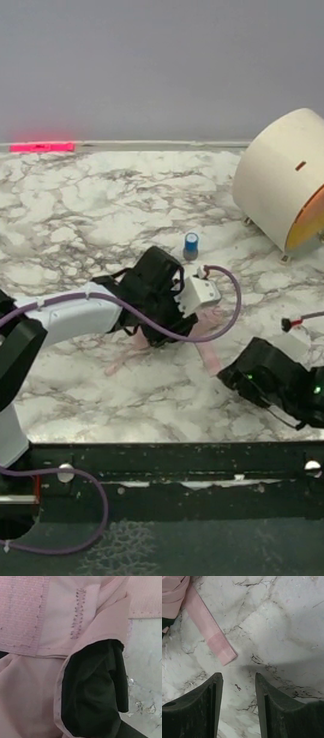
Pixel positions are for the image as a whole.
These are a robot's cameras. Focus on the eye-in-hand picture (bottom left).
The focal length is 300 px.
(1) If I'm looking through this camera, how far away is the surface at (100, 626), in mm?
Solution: 86 mm from the camera.
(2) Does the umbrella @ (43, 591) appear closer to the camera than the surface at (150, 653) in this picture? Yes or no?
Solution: yes
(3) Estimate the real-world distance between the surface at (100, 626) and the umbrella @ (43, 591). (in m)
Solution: I'd say 0.019 m.
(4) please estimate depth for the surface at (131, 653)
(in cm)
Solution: That's 15.0 cm.
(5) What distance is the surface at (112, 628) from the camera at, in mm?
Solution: That's 87 mm.
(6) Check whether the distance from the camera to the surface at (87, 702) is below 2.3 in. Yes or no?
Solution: no
